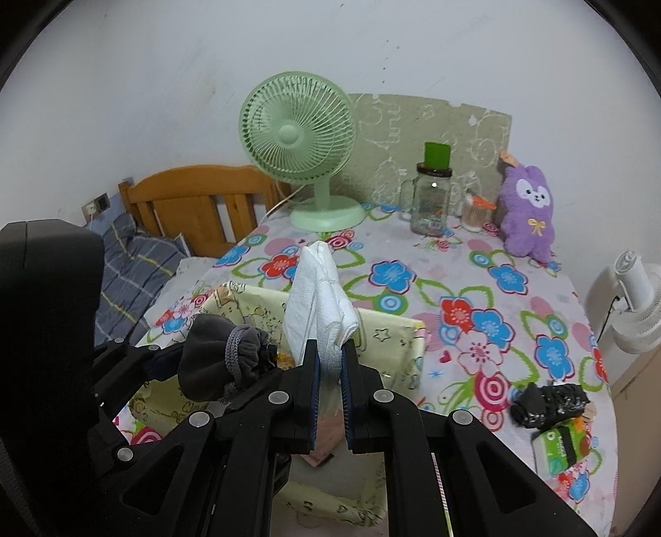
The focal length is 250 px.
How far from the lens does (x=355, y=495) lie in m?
0.159

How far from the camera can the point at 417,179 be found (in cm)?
44.1

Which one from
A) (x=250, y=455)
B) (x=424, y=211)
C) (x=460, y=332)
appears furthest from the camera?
(x=424, y=211)

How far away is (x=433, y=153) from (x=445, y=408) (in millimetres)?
418

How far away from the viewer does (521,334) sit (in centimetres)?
27.8

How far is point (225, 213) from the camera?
824 millimetres

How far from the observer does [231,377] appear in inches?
5.02

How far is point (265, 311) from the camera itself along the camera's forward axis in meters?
0.244

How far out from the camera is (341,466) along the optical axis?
0.591ft

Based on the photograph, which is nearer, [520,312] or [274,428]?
[274,428]

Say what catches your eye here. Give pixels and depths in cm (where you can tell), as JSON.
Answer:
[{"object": "purple plush", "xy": [528, 210], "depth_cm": 38.8}, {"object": "green fan", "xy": [298, 136], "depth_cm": 36.9}, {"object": "yellow box", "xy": [396, 338], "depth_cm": 20.6}, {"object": "glass jar", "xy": [432, 198]}, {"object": "folded white cloth", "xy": [318, 298]}, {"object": "green pack", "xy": [559, 444]}]

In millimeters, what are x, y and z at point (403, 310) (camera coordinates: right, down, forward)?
(103, 37, 338)

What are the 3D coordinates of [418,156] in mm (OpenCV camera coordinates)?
(213, -301, 525)

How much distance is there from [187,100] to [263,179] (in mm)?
427

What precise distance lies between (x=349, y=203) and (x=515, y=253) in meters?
0.397

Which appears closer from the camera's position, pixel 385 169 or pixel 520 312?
pixel 520 312

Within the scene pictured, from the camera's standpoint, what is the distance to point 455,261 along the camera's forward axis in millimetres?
421

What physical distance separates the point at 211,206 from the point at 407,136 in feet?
2.182
